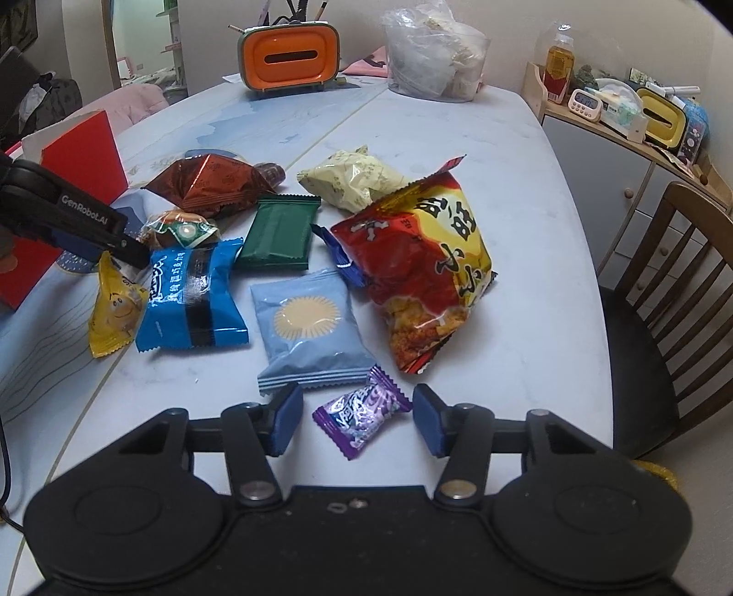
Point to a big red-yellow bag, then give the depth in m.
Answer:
(422, 275), 0.159 m

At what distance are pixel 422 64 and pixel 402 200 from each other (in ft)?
1.77

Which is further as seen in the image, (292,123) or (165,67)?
(165,67)

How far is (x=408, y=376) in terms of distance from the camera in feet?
0.57

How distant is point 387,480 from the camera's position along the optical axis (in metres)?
0.14

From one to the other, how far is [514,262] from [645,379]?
0.57 m

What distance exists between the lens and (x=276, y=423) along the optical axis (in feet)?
0.32

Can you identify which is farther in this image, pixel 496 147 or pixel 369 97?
pixel 369 97

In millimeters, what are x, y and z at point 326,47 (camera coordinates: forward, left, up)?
(500, 63, 499)

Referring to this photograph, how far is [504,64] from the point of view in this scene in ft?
2.32

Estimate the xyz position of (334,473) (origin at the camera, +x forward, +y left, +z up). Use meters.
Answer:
(0.142, 0.012, -0.072)

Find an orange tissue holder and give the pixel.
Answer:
(289, 57)

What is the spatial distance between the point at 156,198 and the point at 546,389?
38.3 centimetres

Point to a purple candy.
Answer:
[362, 413]

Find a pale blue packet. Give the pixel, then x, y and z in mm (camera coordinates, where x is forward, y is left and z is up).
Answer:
[309,330], at (170, 25, -9)

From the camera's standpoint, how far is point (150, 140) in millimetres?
431

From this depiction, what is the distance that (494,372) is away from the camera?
17.7cm

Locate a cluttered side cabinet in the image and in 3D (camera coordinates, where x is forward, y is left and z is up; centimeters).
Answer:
[597, 167], at (56.1, -51.8, 31.7)

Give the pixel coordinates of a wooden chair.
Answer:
(664,321)

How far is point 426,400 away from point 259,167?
253mm

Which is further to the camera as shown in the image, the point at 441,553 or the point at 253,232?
the point at 253,232

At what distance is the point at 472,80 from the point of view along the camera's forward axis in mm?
521

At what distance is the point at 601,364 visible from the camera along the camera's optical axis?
178 millimetres
